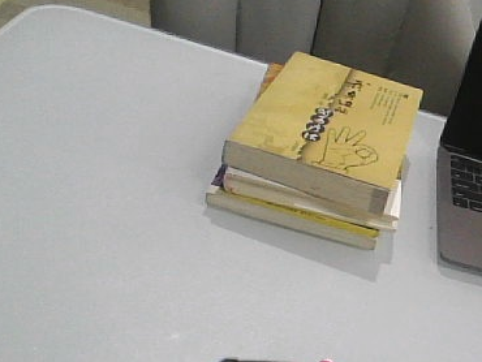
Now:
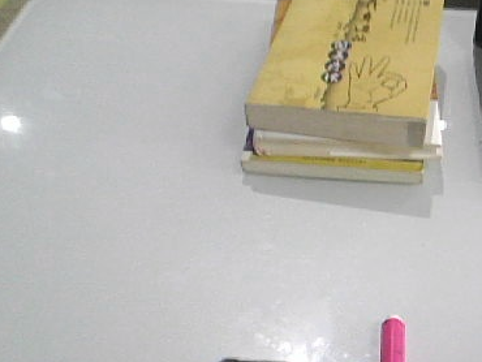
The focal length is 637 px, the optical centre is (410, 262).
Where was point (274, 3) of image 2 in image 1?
[265, 66]
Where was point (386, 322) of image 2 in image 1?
out of view
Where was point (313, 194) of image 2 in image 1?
[269, 237]
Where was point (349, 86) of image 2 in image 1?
[325, 147]
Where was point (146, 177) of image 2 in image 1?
[108, 187]
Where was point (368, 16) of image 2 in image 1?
[352, 94]
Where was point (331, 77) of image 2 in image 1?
[310, 136]
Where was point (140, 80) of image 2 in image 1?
[122, 101]
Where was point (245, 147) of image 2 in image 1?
[213, 182]
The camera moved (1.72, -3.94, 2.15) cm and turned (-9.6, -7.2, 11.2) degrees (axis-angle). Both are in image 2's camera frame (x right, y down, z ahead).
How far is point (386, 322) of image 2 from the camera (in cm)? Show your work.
In image 1: out of view, so can't triangulate
Depth ≈ 43.7 cm
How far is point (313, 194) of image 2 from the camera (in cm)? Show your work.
In image 1: (269, 237)
Lens distortion: small
Without the rotation = (269, 237) rotated by (9.6, 7.2, -11.2) degrees = (337, 151)
Disparity in y = 151 - 194 = -43 px
Pixels from centre = 151 - 262 = -111 px
Depth = (focal length * move down - pixels from centre * move ahead) / disparity = (637 * (-3.94) - (-111) * 2.15) / (-43) = (-2509.78 - (-238.65)) / (-43) = -2271.13 / (-43) = 52.8 cm
